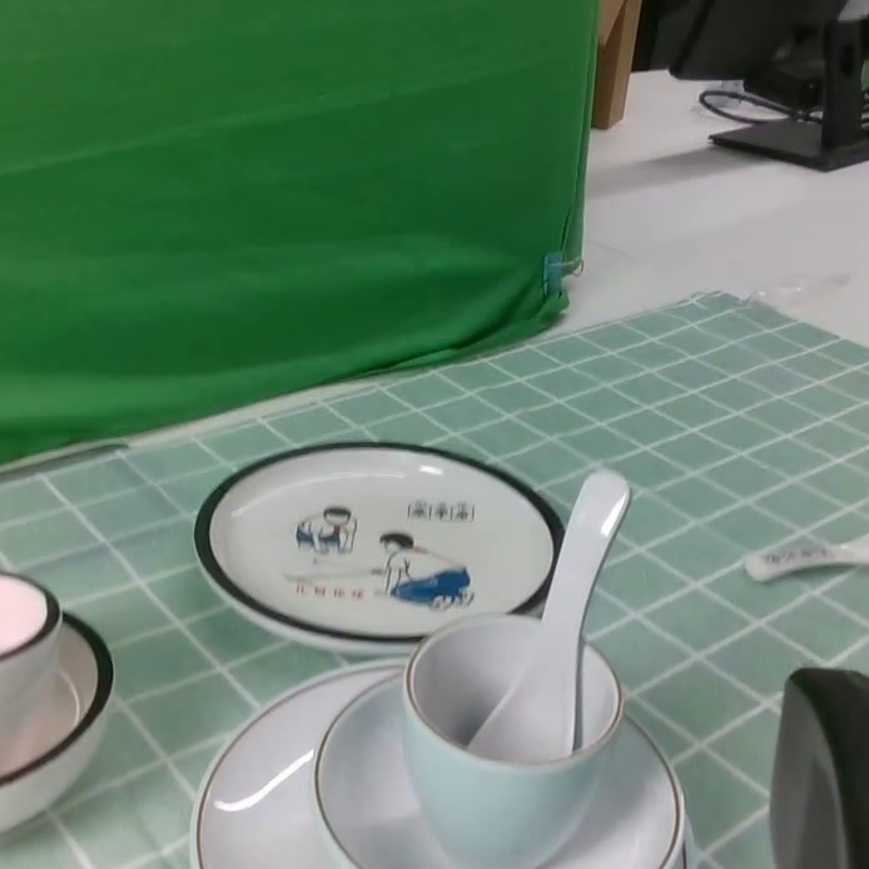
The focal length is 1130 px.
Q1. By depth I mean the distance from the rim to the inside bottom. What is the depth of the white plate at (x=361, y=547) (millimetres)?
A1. 17

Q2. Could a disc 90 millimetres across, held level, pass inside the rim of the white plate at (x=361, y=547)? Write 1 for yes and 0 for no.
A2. 1

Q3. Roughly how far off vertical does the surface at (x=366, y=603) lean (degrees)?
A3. 88

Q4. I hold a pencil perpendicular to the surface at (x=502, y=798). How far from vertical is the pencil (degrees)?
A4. 77

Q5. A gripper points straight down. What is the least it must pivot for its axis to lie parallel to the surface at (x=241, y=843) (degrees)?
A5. 69

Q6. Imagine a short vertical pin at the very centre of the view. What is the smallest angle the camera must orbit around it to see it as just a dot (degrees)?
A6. 62

